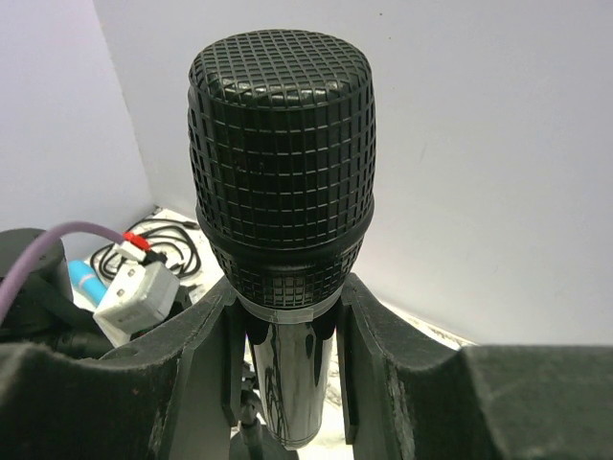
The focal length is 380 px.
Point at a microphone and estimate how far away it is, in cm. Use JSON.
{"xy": [282, 112], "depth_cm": 6.3}
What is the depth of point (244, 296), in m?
0.10
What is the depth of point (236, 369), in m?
0.12
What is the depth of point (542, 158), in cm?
47.0
